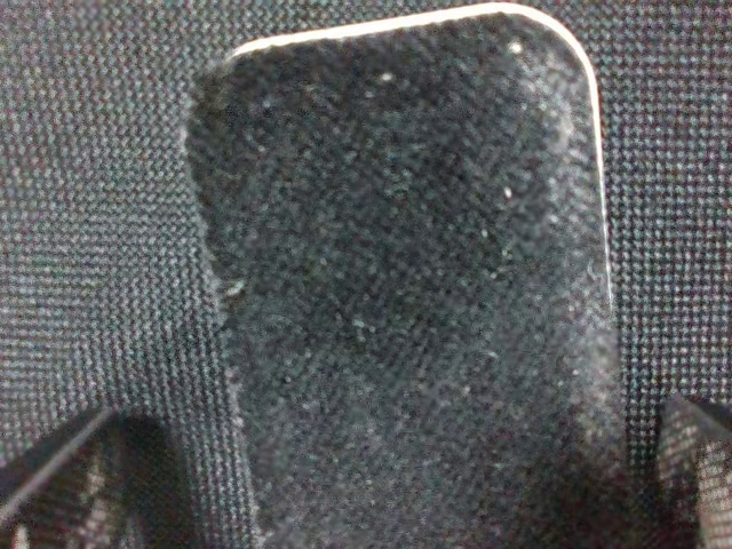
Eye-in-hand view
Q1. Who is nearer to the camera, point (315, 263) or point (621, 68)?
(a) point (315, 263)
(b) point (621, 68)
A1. a

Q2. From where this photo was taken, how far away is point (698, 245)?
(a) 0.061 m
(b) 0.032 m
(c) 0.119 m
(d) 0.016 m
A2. c

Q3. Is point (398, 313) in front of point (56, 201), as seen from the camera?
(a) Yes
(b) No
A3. a

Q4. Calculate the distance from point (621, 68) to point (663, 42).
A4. 0.007 m.

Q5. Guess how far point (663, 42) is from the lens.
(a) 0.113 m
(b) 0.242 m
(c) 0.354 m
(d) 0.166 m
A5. a

